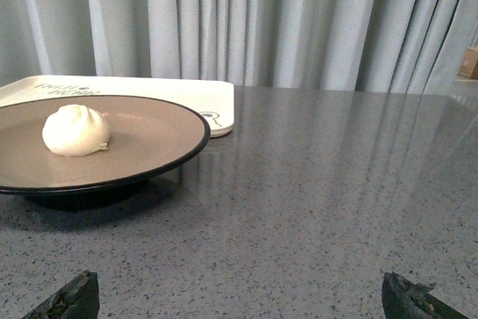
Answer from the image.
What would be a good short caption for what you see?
Pale bun on a round brown dish
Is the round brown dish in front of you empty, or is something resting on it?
It isn't empty; a pale bun-like item is resting on it.
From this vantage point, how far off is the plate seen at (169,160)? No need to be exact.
24 centimetres
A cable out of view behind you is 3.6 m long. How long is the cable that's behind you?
3.6 m
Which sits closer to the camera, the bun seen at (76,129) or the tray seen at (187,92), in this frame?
the bun
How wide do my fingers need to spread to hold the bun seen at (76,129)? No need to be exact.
6 centimetres
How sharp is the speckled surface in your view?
Fairly sharp, with visible speckles
